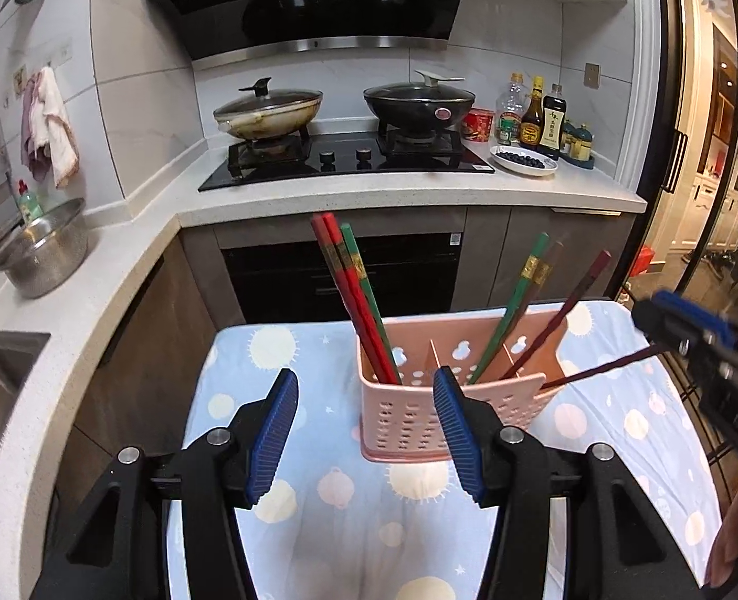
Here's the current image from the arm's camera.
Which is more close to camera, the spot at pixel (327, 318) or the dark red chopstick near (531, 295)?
The dark red chopstick near (531, 295).
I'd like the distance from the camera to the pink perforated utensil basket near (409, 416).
Approx. 0.235 metres.
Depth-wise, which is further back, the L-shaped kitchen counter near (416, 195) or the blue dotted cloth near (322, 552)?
The L-shaped kitchen counter.
